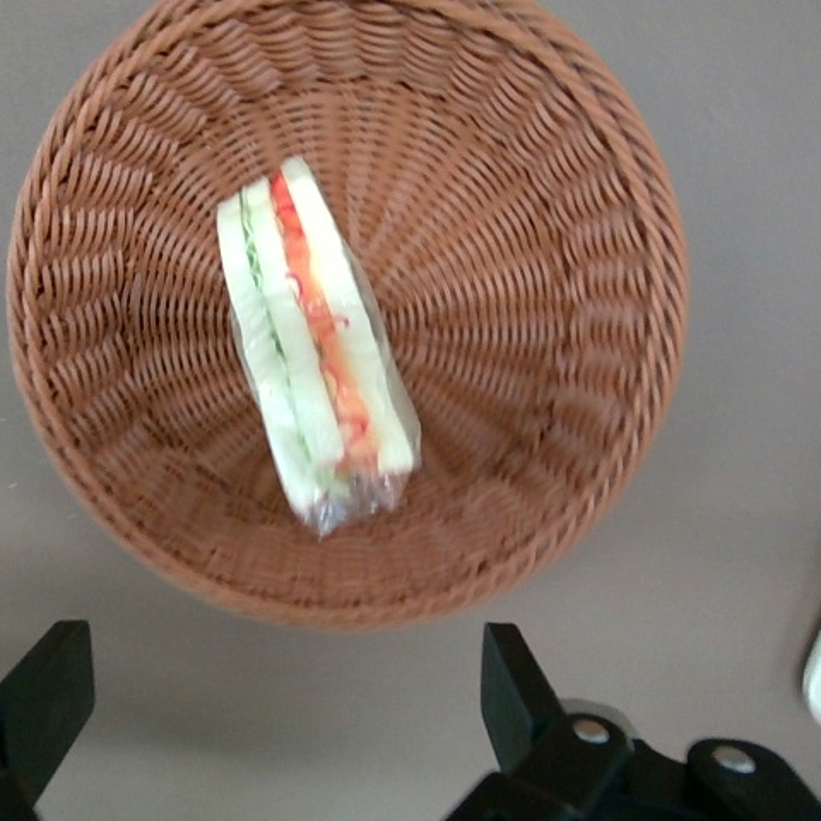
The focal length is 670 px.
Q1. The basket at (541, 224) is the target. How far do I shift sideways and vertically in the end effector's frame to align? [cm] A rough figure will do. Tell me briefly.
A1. It's 11 centimeters right and 12 centimeters up.

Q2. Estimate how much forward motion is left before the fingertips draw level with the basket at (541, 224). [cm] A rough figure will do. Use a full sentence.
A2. The approach depth from the fingertips to the basket at (541, 224) is about 17 centimeters.

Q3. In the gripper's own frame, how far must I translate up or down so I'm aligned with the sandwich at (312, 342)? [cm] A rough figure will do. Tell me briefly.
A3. It's 7 centimeters up in the gripper's frame.

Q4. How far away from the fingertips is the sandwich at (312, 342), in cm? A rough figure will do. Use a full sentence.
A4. The gap between the jaw tips and the sandwich at (312, 342) is about 12 centimeters.

